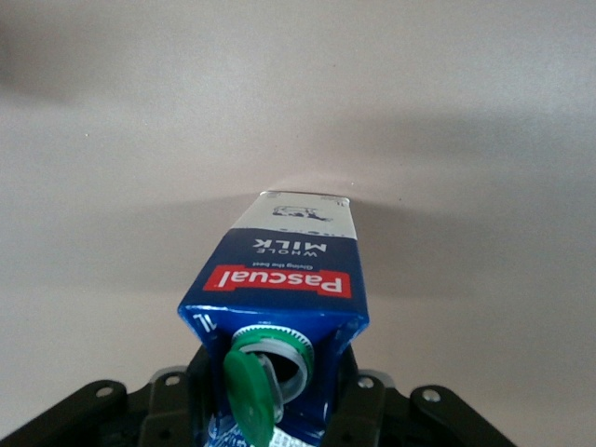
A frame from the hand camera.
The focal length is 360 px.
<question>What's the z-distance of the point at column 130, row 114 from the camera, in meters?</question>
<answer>0.293 meters.</answer>
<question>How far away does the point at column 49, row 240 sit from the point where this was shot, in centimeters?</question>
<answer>33.3 centimeters.</answer>
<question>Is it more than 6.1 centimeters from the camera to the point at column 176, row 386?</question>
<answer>Yes.</answer>
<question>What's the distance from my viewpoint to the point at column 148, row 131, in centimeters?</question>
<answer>29.6 centimeters.</answer>
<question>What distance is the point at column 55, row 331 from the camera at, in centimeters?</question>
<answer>36.3 centimeters.</answer>
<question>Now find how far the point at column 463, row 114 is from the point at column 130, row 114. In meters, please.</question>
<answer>0.264 meters.</answer>
